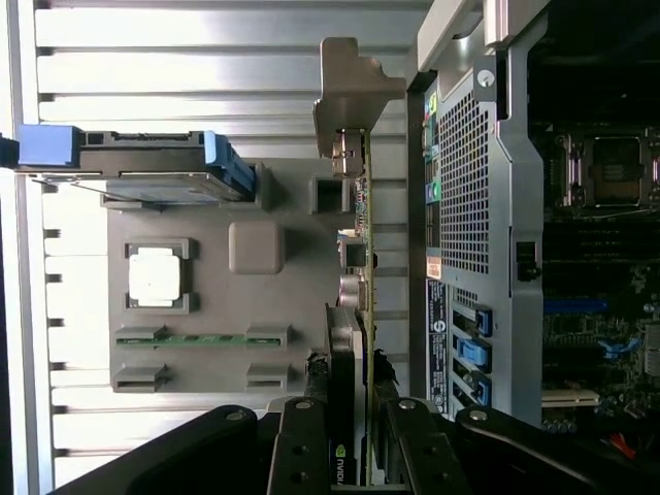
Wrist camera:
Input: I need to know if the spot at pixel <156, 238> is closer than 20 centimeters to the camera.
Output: no
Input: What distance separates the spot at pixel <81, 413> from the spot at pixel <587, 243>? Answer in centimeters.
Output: 47.7
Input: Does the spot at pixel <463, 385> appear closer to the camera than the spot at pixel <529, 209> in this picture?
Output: no
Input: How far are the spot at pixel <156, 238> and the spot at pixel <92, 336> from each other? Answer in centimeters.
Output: 11.0
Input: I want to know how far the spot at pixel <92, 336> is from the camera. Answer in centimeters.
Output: 36.4
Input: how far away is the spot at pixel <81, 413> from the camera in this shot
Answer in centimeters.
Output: 36.7
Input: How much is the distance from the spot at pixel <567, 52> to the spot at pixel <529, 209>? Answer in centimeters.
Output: 21.8
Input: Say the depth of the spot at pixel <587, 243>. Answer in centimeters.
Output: 35.2
